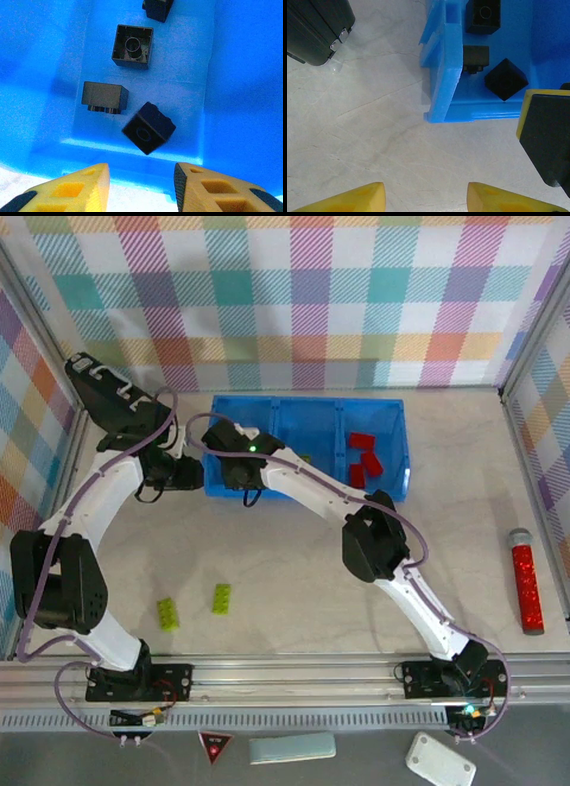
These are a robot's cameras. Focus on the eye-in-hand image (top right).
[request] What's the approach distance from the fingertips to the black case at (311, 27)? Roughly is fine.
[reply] 8 centimeters
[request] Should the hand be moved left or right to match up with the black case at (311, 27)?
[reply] left
